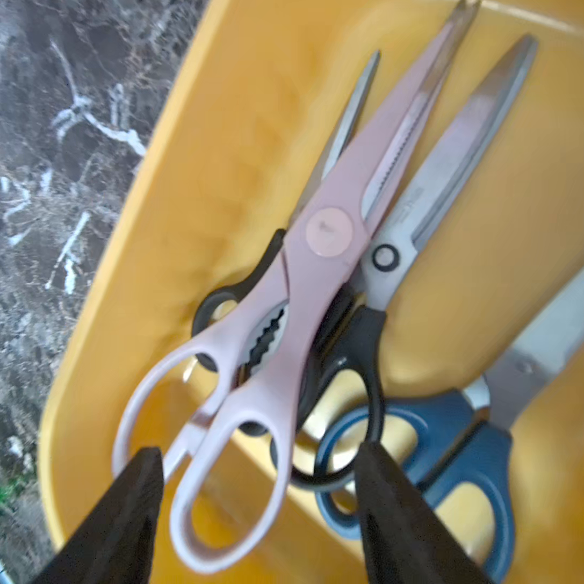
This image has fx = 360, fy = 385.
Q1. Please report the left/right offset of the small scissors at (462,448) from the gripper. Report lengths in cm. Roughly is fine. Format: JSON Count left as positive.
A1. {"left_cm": -7}

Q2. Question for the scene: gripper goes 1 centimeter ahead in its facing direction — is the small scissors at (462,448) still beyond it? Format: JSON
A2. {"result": true}

